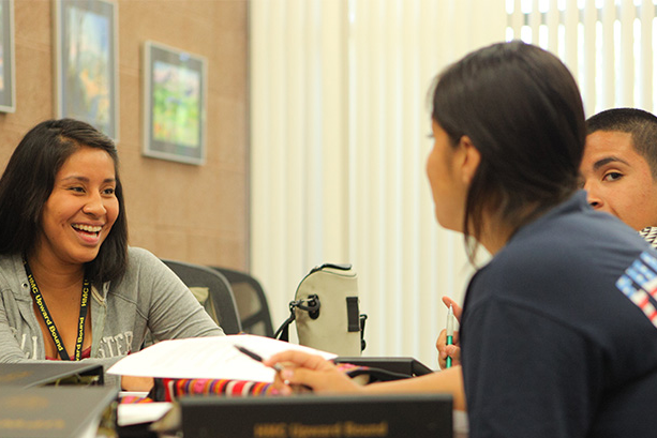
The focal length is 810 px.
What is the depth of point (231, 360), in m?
1.234
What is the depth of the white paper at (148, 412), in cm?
107.7
